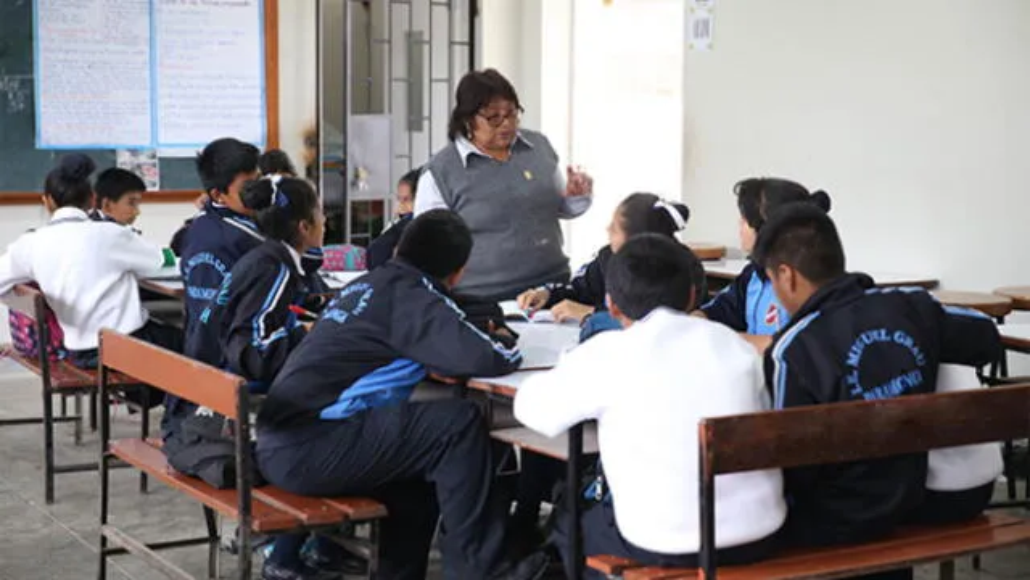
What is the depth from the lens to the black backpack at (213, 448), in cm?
348.0
